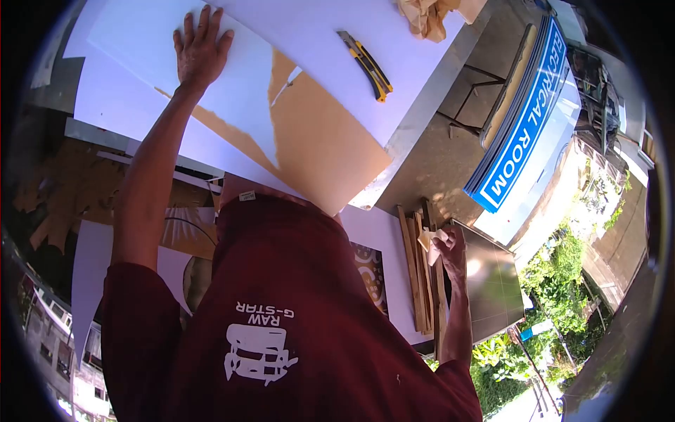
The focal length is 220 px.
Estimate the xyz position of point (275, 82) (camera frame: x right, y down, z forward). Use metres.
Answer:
(-0.102, -0.245, 0.327)

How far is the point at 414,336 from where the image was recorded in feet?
3.623

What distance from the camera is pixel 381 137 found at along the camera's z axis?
0.442 meters

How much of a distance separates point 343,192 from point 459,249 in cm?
30.7

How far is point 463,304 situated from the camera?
39.8 cm

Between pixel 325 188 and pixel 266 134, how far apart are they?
17.8 cm

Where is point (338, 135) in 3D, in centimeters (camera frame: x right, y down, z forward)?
(1.2, -17.0, 42.7)

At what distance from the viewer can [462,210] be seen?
1745 millimetres

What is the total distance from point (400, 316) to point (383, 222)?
66.6 centimetres

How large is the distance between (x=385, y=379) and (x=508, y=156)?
26.66 inches

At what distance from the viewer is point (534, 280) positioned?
10.097 ft

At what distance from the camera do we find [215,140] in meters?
0.375

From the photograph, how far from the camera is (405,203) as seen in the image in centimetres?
152.9

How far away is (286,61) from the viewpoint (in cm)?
30.7

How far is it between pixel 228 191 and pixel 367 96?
408mm

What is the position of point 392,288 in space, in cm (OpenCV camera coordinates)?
(36.8, 43.3, 124.3)

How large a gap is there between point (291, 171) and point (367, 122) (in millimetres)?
191

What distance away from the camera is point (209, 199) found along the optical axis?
109.7 centimetres
